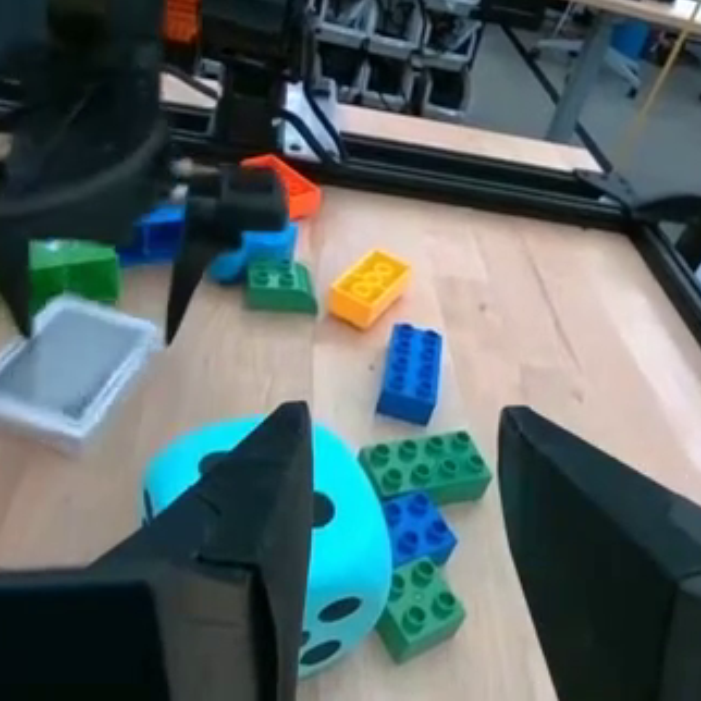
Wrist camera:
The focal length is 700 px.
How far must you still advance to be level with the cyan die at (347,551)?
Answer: approx. 102 millimetres
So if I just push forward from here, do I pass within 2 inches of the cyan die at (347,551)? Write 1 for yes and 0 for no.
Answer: 0
